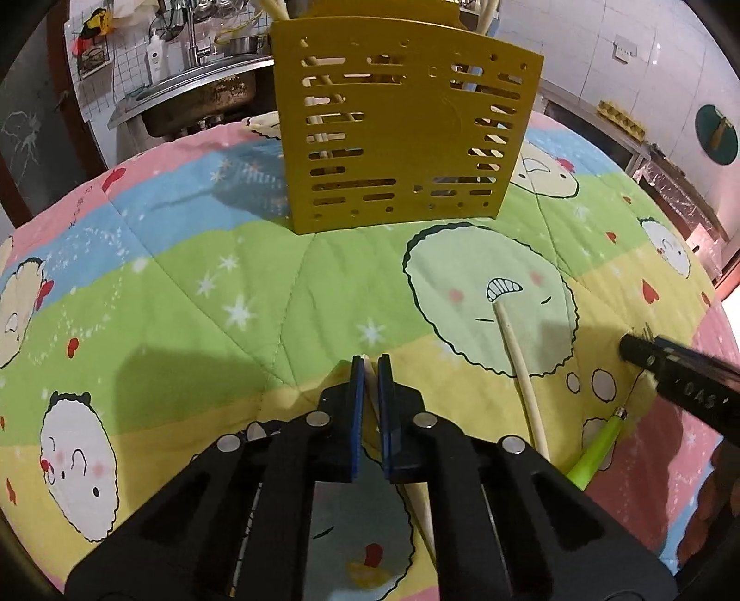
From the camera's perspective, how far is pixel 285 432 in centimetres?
7.2

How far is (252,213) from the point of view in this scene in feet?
0.60

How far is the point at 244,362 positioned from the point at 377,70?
154 millimetres

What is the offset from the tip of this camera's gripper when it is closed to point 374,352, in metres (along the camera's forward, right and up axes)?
(0.002, 0.002, 0.008)

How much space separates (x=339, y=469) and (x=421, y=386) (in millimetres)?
67

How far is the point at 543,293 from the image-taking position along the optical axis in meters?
0.16

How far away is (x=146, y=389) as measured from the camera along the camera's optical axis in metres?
0.11

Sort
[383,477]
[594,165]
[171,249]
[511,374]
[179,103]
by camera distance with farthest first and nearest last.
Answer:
[179,103] > [594,165] > [171,249] > [511,374] > [383,477]

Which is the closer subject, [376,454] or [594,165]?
[376,454]

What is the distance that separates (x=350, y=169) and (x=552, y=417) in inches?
6.80

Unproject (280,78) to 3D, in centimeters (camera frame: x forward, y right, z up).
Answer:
(9.8, -4.1, 9.9)

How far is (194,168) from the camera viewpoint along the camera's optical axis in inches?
8.32

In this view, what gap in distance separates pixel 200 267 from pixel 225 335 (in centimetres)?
5.3

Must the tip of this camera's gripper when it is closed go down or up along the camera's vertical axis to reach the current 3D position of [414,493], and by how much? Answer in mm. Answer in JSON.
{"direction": "down", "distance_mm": 47}

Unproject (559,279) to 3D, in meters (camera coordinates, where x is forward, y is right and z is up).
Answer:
(0.167, 0.132, 0.010)

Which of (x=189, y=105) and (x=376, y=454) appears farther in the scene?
(x=189, y=105)

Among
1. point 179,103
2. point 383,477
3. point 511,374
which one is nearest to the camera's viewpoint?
point 383,477

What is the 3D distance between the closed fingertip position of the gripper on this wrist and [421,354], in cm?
2.6

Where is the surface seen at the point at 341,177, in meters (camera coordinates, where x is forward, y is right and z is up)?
(0.152, -0.016, 0.066)

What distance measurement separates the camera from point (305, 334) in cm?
13.5

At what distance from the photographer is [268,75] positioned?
757mm

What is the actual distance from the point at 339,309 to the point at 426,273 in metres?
0.05

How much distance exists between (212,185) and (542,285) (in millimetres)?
258

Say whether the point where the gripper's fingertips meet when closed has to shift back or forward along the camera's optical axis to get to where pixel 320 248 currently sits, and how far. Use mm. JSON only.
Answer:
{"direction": "forward", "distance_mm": 37}

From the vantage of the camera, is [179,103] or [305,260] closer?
[305,260]

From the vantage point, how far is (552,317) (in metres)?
0.15

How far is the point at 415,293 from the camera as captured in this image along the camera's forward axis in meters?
0.15
